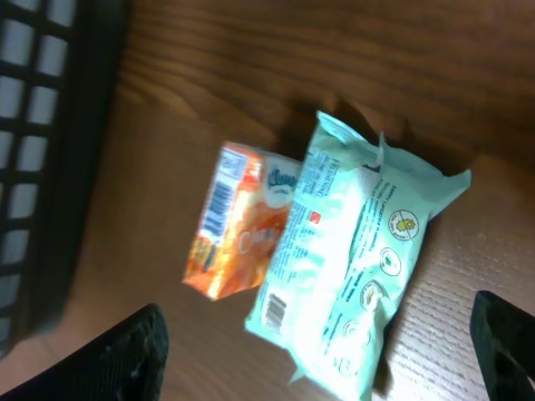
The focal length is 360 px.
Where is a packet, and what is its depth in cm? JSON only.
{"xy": [371, 195], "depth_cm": 15.9}
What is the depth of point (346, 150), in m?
0.18
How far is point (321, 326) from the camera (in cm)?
17.2
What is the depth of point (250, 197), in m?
0.16
